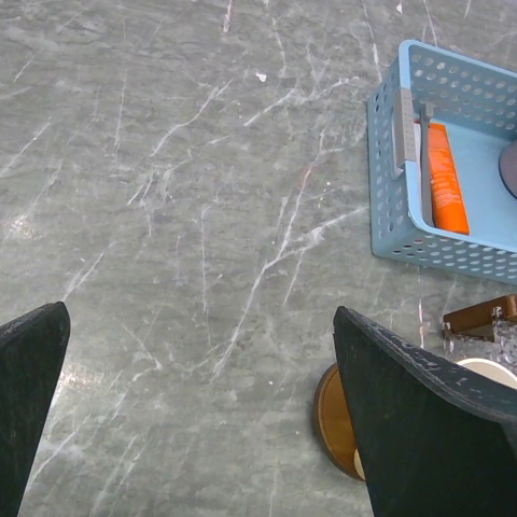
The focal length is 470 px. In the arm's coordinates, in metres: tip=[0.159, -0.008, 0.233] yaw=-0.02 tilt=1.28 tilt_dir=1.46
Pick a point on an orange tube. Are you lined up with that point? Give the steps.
Orange tube: at (449, 214)
Spot straight below the gripper: (123, 390)
Offset right in the picture ≈ 0.304 m
Offset up in the picture ≈ 0.177 m
Picture right, in the arm's axes = (cos(yaw), sin(yaw)) = (cos(-0.02), sin(-0.02)) = (1.000, -0.020)
Picture up, in the arm's axes = (-sin(yaw), cos(yaw)) = (0.020, 1.000)
Move = offset right × picture right + offset up × picture up = 0.304 × (1.000, -0.020) + 0.177 × (0.020, 1.000) = (0.308, 0.171) m
Target = tip + move = (0.159, -0.008) + (0.308, 0.171) = (0.467, 0.163) m
Distance to move = √(0.308² + 0.171²) = 0.352 m
Lined up (within 0.02 m)? 0.352 ≥ 0.02, so no
